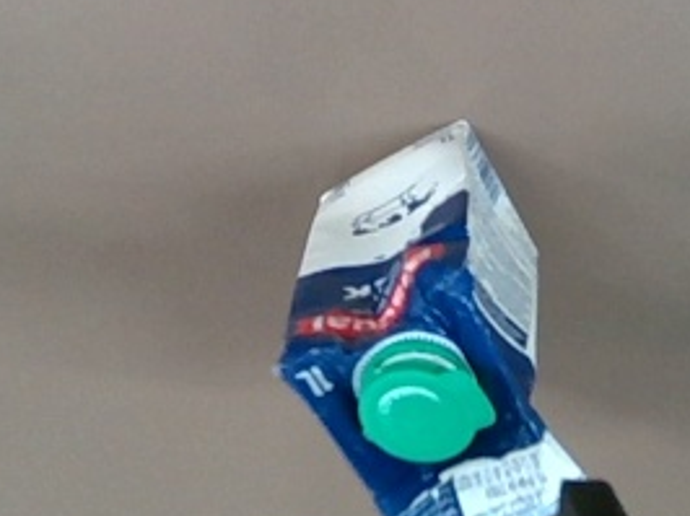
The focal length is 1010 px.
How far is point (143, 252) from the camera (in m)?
0.472
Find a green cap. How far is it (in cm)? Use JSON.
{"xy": [421, 400], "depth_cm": 25.8}
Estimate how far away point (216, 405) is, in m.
0.486
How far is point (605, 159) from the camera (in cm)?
44.0
